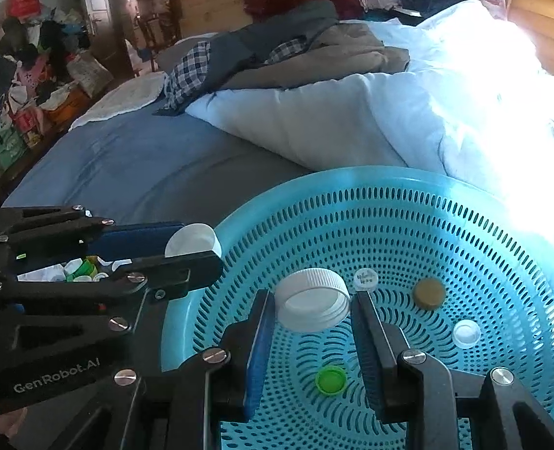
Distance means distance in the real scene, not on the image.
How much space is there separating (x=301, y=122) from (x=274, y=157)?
0.292 ft

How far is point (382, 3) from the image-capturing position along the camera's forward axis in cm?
120.6

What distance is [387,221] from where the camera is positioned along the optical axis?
0.330 m

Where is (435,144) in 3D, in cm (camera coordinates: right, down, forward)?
(22.2, -11.5, 37.0)

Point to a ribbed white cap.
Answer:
[311,299]

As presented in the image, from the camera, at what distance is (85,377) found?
0.068m

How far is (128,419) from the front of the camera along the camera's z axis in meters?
0.053

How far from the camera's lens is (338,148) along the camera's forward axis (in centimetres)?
50.9

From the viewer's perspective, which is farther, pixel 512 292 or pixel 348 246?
pixel 348 246

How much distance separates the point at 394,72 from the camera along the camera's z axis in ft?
2.227

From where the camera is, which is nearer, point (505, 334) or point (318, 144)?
point (505, 334)

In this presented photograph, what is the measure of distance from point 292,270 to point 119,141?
0.677 m

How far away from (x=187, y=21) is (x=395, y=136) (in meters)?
1.585

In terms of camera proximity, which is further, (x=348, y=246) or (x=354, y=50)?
(x=354, y=50)

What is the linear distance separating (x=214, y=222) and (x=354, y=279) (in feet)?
0.752

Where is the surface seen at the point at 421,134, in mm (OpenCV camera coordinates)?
(212, -136, 395)

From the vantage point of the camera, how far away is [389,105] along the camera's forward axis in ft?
1.614

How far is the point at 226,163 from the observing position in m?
0.575
